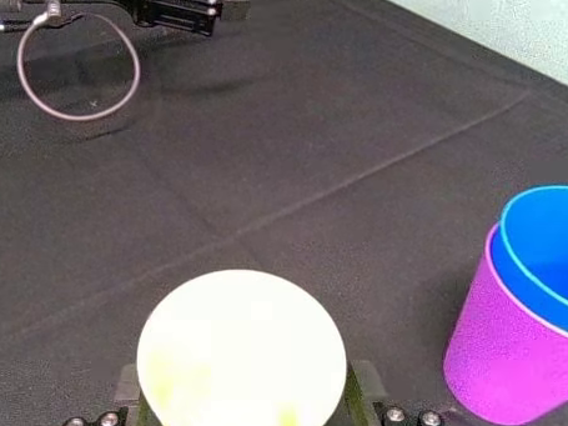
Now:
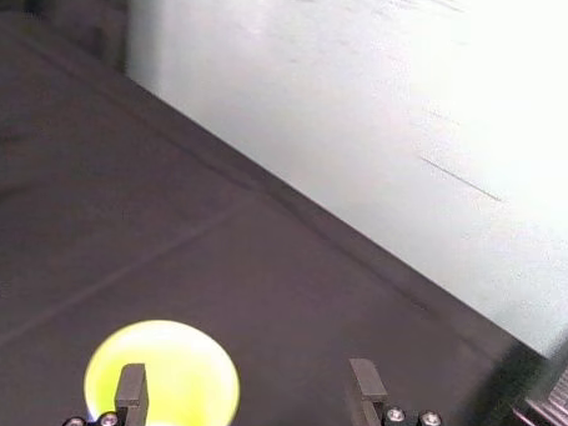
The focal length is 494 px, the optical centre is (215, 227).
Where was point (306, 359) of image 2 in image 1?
out of view
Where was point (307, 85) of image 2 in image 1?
out of view
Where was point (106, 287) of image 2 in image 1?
[376, 176]
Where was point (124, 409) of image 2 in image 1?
on the gripper
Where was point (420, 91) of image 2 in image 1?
out of view
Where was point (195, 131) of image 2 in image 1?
[436, 29]
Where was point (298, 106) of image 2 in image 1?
[530, 19]
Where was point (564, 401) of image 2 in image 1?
out of view
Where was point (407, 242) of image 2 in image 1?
out of view
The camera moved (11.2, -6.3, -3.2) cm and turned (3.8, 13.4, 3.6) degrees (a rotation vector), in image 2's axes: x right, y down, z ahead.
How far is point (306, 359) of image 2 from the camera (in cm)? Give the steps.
In image 1: out of view, so can't triangulate
Estimated depth ≈ 35.5 cm
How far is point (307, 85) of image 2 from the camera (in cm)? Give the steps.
In image 1: out of view, so can't triangulate
Estimated depth ≈ 77.4 cm
